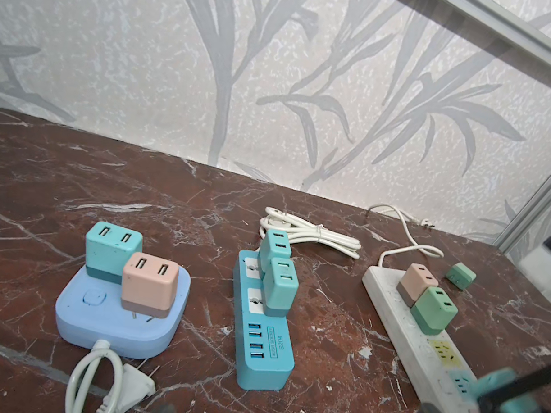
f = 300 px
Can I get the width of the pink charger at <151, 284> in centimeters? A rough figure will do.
4 centimetres

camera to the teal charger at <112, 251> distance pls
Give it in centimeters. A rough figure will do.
27 centimetres

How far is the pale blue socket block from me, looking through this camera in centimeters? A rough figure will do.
25 centimetres

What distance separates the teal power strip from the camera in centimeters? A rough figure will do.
28 centimetres

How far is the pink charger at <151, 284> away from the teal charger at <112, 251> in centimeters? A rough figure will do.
5 centimetres

